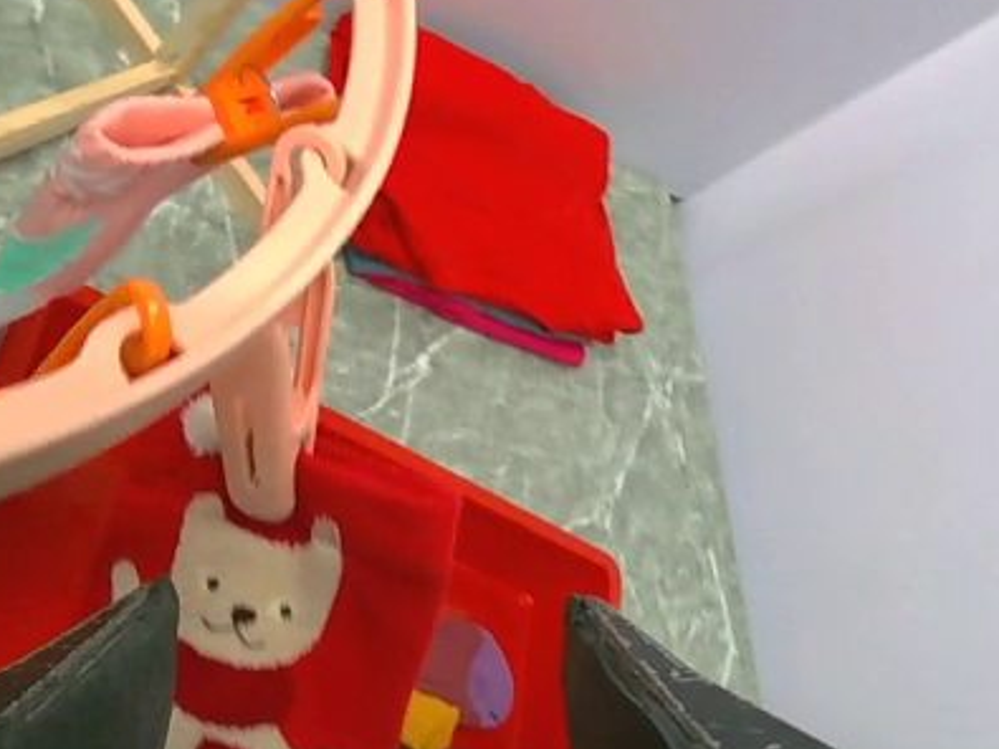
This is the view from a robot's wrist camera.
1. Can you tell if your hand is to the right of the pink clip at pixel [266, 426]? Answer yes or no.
yes
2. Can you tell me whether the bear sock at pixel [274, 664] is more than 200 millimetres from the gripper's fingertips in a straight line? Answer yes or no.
no
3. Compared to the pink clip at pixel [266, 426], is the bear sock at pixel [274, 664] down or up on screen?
down
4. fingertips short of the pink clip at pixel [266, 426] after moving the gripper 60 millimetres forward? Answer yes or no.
no
